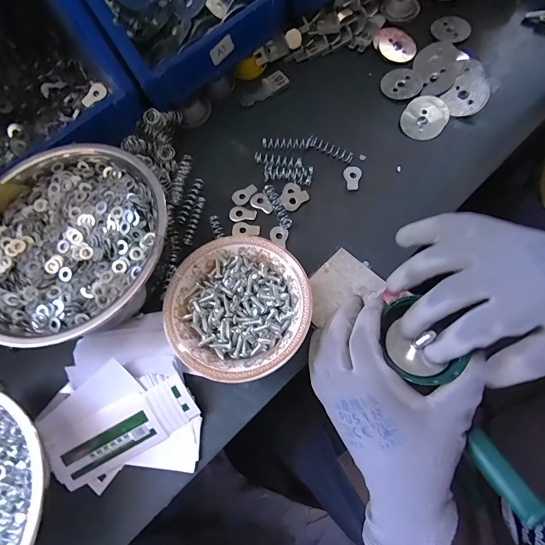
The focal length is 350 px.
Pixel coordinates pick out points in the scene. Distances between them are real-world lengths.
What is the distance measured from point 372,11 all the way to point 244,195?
30.4cm

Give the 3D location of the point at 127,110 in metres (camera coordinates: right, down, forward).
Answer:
(-0.150, -0.166, 0.358)

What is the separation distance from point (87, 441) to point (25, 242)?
0.182 m

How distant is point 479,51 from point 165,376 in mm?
496

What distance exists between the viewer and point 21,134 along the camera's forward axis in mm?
402

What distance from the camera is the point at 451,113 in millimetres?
388

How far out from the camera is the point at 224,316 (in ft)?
0.993

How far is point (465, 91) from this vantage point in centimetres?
38.4

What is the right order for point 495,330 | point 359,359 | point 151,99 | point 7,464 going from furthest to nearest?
point 151,99 > point 7,464 > point 359,359 > point 495,330

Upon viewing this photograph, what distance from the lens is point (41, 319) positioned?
0.283m

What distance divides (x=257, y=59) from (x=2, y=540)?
20.66 inches

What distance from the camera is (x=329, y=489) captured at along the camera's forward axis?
0.373 meters

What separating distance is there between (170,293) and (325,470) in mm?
250

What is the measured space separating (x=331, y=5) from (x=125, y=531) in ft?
1.952

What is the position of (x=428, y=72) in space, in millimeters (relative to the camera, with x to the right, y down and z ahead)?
(182, -233, 405)

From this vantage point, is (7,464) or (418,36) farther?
(418,36)

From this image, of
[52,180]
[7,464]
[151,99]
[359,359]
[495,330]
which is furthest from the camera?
[151,99]

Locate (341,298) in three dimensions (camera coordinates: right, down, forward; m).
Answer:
(0.064, 0.024, 0.321)

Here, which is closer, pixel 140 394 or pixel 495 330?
pixel 495 330

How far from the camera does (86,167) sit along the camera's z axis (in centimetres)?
33.4

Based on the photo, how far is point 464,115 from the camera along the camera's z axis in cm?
38.3

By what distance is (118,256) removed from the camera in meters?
0.304

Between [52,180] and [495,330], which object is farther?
[52,180]
